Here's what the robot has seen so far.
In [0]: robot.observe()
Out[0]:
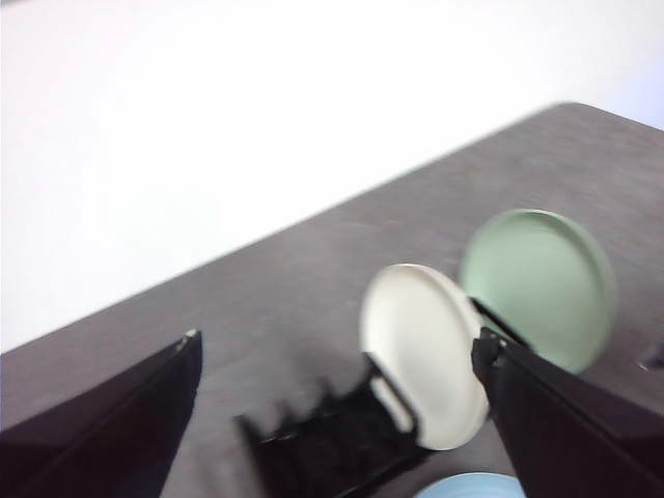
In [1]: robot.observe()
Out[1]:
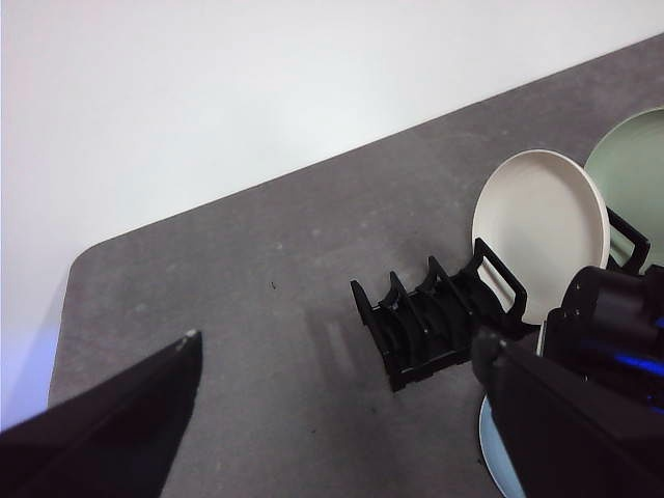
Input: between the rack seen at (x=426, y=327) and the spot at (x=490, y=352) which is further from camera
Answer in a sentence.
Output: I think the rack seen at (x=426, y=327).
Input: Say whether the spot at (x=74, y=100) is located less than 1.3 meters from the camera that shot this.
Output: Yes
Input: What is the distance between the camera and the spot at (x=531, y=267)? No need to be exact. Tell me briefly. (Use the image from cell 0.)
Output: 0.58 meters, roughly.
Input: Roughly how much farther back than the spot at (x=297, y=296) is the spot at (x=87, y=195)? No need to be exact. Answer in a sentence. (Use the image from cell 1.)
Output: The gap is 0.15 meters.
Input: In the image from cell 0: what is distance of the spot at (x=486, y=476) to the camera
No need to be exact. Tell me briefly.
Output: Depth: 0.49 meters.
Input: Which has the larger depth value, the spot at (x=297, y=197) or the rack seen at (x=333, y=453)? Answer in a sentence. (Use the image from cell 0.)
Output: The spot at (x=297, y=197) is the more distant one.
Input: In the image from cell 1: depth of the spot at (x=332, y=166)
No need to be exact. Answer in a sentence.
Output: The spot at (x=332, y=166) sits about 0.90 meters away.
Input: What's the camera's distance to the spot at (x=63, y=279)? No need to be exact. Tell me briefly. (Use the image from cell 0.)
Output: 0.78 meters or so.
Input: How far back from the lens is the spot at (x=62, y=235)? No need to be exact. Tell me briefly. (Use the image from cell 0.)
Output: Estimated at 0.74 meters.
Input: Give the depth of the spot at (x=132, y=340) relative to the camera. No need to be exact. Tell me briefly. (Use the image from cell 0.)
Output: Around 0.75 meters.
